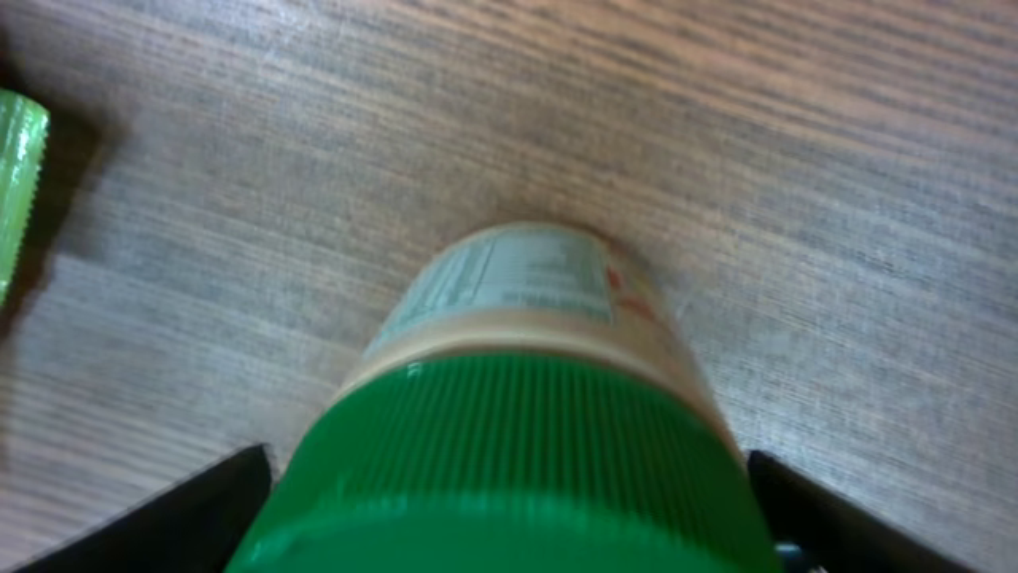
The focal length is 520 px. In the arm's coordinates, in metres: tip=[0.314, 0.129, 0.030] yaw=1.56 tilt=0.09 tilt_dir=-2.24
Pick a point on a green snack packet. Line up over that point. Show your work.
Green snack packet: pixel (26, 137)
Where the gripper would land: (515, 363)
Offset right in the image ≈ -0.102 m
Offset up in the image ≈ 0.057 m
Image right, in the arm's axes = (cos(yaw), sin(yaw)) = (cos(1.56), sin(1.56)) = (0.011, 1.000)
Image up, in the arm's axes = (-sin(yaw), cos(yaw)) = (-1.000, 0.011)
Move = offset right × image right + offset up × image up = -0.102 × (0.011, 1.000) + 0.057 × (-1.000, 0.011) = (-0.058, -0.101) m
Goal = tip + move = (0.314, 0.129) + (-0.058, -0.101) = (0.256, 0.028) m
Length of the move = √((-0.058)² + (-0.101)²) = 0.116 m
Lined up to begin with (within 0.02 m)? 0.116 ≥ 0.02, so no
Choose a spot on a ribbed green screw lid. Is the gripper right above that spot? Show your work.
Ribbed green screw lid: pixel (503, 460)
Where the gripper would land: (515, 363)
Offset right in the image ≈ 0.003 m
Offset up in the image ≈ 0.034 m (measured parallel to the ground, though from here the point appears below the landing spot)
Image right, in the arm's axes = (cos(yaw), sin(yaw)) = (cos(1.56), sin(1.56)) = (0.011, 1.000)
Image up, in the arm's axes = (-sin(yaw), cos(yaw)) = (-1.000, 0.011)
Move = offset right × image right + offset up × image up = 0.003 × (0.011, 1.000) + 0.034 × (-1.000, 0.011) = (-0.034, 0.003) m
Goal = tip + move = (0.314, 0.129) + (-0.034, 0.003) = (0.280, 0.132) m
Length of the move = √((-0.034)² + 0.003²) = 0.034 m
Lined up (within 0.02 m)? 0.034 ≥ 0.02, so no
